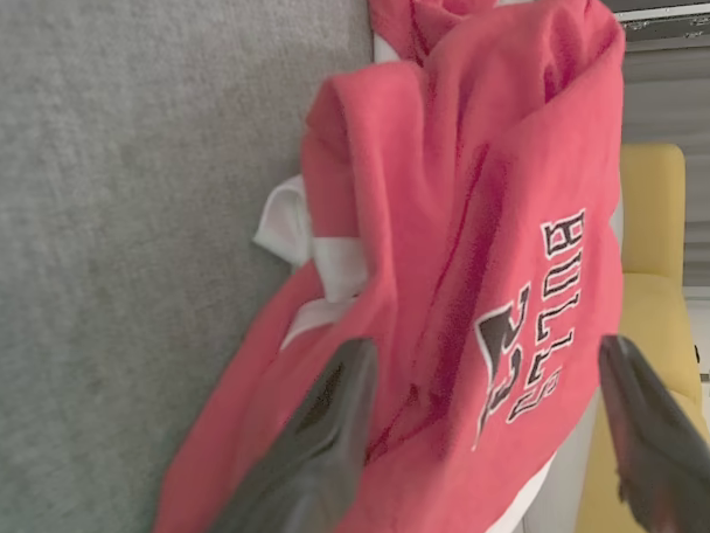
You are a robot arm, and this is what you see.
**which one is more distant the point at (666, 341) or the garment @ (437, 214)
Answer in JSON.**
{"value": "point at (666, 341)"}

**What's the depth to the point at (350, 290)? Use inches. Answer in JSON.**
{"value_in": 5.3}

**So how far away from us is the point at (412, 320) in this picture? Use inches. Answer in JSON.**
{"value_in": 4.9}

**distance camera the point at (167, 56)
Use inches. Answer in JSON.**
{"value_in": 5.0}

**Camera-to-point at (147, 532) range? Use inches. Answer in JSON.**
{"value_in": 4.6}

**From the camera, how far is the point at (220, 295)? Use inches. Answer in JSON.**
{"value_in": 5.3}

